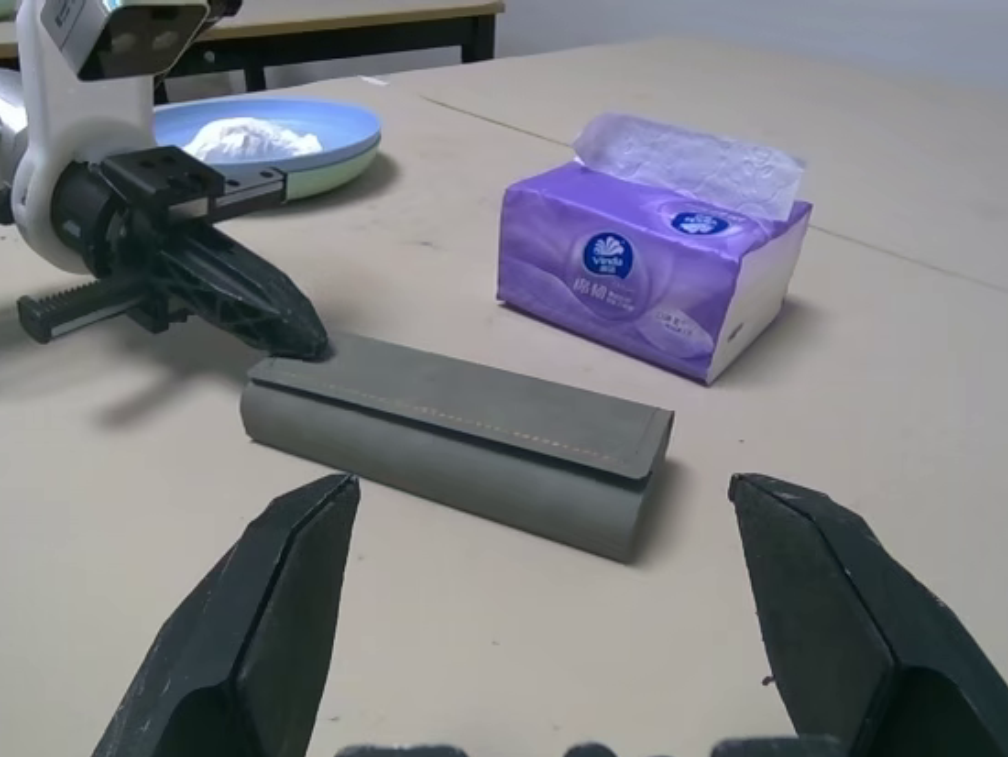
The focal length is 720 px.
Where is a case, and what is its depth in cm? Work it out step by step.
Location: (462, 449)
Edge pixels: (251, 368), (653, 489)
Apparent size = sqrt((653 - 251)^2 + (489 - 368)^2) = 420 px
True size ≈ 15.6 cm
Distance from the camera = focal length * true size / apparent size = 720 * 15.6 / 420 = 26.7 cm
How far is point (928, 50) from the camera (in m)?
1.040
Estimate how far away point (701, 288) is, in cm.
31.2
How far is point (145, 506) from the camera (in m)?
0.254
